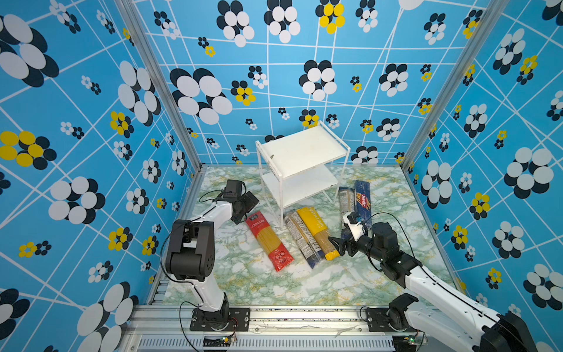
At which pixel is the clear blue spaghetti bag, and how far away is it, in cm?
(296, 228), 94.2 cm
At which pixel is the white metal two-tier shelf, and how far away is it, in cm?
(296, 166), 76.6 cm
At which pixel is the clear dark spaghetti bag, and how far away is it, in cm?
(347, 195), 105.5 cm
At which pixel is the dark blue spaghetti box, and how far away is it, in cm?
(360, 187), 108.3 cm
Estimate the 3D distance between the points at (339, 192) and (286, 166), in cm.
43.6
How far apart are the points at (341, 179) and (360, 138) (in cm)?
23.3
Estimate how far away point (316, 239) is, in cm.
92.1
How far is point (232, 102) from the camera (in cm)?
97.9
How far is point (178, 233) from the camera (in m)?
0.498
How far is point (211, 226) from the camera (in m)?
0.514
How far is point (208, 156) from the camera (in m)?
1.222
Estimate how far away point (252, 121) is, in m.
1.058
